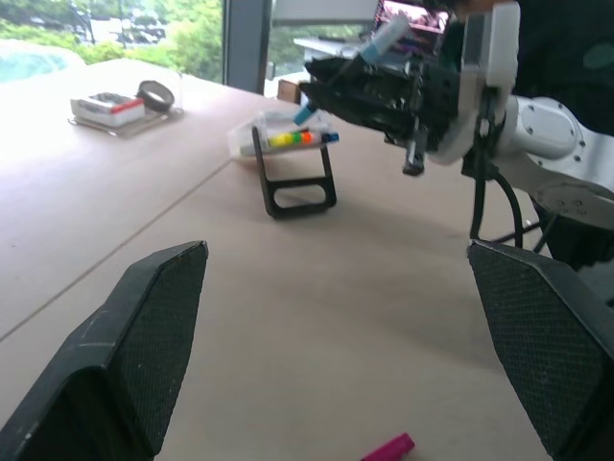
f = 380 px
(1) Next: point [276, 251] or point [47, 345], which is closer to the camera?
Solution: point [47, 345]
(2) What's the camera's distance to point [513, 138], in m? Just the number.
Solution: 0.252
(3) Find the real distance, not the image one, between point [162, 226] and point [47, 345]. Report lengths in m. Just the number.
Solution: 0.138
